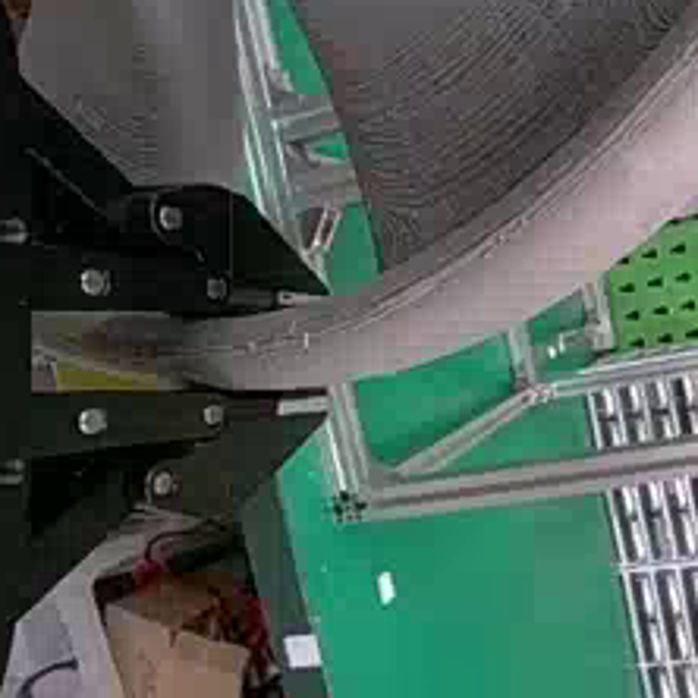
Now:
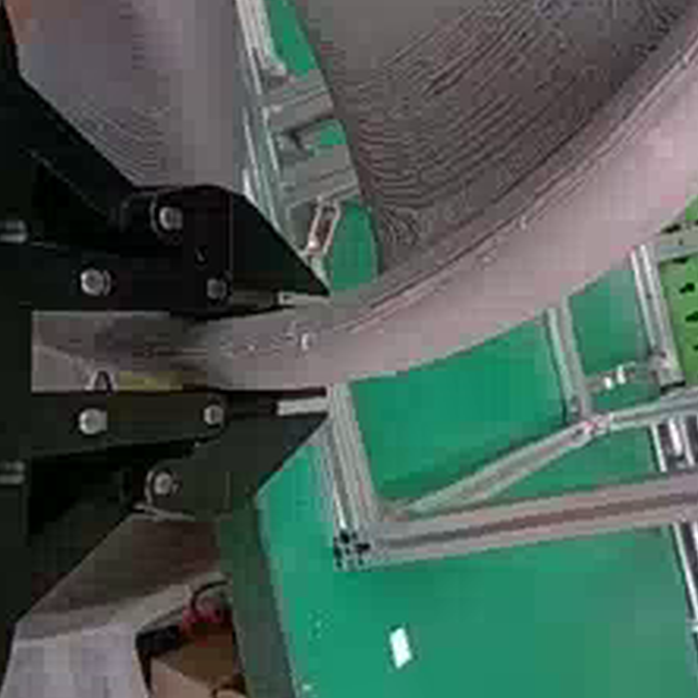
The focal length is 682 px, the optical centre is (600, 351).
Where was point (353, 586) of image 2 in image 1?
[351, 538]
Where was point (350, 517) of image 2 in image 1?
[349, 479]
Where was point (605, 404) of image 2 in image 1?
[547, 370]
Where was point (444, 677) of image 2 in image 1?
[419, 613]
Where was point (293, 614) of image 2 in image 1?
[306, 561]
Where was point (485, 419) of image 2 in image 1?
[448, 389]
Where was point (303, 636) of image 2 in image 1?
[314, 578]
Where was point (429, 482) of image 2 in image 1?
[405, 447]
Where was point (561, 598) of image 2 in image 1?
[510, 546]
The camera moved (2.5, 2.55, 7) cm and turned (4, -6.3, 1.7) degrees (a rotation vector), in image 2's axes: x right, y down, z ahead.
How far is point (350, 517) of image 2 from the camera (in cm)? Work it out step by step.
Same point in image 1: (349, 479)
Lens distortion: small
Without the rotation = (349, 479) rotated by (-4, 6.3, -1.7) degrees = (432, 530)
Parallax in x = 432 - 350 = 82 px
Pixels from centre = 432 - 600 = -168 px
Depth = (focal length * move right - pixels from centre * move ahead) / parallax = (682 * 2.5 - (-168) * 7) / 82 = (1705 - (-1176)) / 82 = 2881 / 82 = 35.1 cm
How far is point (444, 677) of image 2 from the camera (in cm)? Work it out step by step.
Same point in image 1: (419, 613)
Lens distortion: small
Without the rotation = (419, 613) rotated by (-4, 6.3, -1.7) degrees = (502, 667)
Parallax in x = 502 - 444 = 58 px
Pixels from centre = 502 - 600 = -98 px
Depth = (focal length * move right - pixels from centre * move ahead) / parallax = (682 * 2.5 - (-98) * 7) / 58 = (1705 - (-686)) / 58 = 2391 / 58 = 41.2 cm
